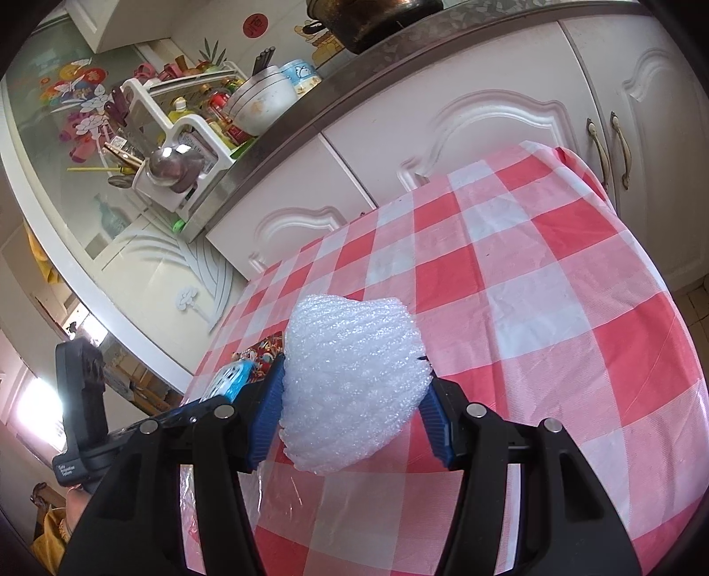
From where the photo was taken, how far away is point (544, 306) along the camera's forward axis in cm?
12.9

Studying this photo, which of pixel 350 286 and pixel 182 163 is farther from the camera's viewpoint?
pixel 182 163

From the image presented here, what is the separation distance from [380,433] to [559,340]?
0.104 m

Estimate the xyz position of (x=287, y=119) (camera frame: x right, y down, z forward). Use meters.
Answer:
(-0.093, -0.248, 0.335)

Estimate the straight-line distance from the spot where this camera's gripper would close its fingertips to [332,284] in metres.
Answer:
0.190

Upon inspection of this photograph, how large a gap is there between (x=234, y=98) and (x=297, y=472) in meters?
0.510

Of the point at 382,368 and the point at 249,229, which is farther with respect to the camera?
the point at 249,229

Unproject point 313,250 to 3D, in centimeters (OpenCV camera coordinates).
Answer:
(-6.1, -6.4, 44.2)

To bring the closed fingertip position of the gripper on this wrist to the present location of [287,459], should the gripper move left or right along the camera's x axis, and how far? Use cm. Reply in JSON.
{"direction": "left", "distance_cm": 4.8}

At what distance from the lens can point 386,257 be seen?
11.06 inches

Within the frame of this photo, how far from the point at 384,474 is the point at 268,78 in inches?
20.59

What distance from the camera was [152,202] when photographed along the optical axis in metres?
0.556

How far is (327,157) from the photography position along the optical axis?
1.280ft

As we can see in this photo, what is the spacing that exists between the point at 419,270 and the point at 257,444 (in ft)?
0.637

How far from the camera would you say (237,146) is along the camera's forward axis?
45.0 centimetres

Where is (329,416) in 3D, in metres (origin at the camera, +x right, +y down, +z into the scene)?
(-0.008, 0.048, 0.094)

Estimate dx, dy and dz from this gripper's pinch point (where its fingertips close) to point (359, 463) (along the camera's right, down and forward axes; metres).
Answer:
(0.004, 0.066, 0.007)

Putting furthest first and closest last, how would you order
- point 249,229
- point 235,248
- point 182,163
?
1. point 235,248
2. point 249,229
3. point 182,163

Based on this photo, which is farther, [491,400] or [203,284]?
[203,284]

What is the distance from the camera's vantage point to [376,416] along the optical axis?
9.3cm

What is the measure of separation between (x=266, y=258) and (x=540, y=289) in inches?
21.63

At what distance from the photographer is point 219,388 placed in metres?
0.206

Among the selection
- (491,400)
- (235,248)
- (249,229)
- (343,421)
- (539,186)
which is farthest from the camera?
(235,248)

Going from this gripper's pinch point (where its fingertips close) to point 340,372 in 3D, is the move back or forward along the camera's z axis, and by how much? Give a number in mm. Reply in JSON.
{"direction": "back", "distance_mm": 30}

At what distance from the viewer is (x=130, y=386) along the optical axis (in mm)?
1714

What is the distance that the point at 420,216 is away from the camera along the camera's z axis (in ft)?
0.971

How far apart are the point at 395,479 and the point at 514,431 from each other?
79 mm
